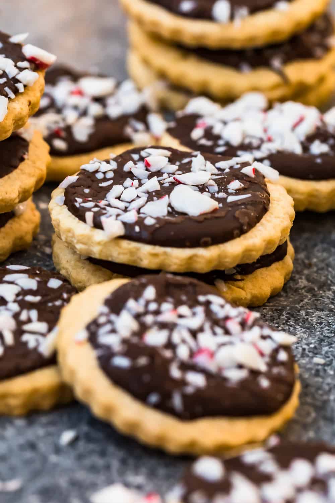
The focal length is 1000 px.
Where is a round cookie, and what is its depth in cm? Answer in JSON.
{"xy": [172, 210], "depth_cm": 25.9}
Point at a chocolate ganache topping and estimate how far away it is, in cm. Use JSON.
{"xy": [190, 349], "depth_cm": 22.7}
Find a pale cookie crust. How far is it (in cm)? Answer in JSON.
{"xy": [179, 255], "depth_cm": 25.1}
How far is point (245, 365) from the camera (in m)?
0.227
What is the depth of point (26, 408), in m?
0.235
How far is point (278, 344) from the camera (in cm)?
24.0
